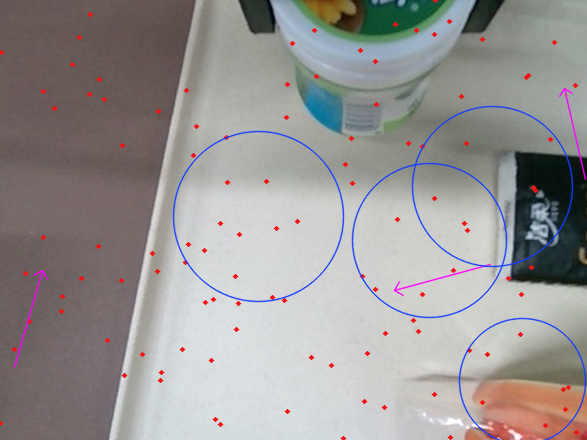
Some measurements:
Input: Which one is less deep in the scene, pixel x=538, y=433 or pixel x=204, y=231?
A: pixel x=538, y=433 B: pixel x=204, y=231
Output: A
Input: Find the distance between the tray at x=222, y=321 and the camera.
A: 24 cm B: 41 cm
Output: A
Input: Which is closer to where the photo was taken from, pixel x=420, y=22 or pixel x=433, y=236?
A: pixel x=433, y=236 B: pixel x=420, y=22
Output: B
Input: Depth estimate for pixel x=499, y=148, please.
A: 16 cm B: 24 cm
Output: B
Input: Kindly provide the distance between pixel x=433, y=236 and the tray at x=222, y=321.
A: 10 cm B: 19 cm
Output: A
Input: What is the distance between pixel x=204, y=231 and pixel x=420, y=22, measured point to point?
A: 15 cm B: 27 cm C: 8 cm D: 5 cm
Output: A
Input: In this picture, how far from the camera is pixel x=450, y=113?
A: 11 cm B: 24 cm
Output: B
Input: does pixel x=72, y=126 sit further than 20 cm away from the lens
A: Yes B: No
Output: A
